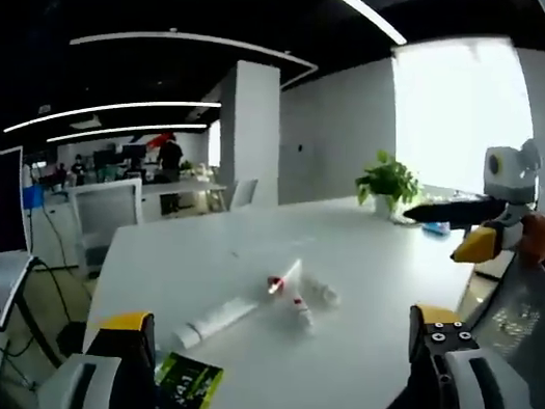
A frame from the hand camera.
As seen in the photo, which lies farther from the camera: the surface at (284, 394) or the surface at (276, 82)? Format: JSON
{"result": "surface at (276, 82)"}

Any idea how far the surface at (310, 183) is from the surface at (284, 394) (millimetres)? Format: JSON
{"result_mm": 3416}

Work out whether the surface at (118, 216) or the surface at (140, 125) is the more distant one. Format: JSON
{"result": "surface at (140, 125)"}

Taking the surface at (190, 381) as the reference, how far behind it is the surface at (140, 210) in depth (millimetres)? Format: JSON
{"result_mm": 861}

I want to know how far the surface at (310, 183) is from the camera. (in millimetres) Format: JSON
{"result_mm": 3516}

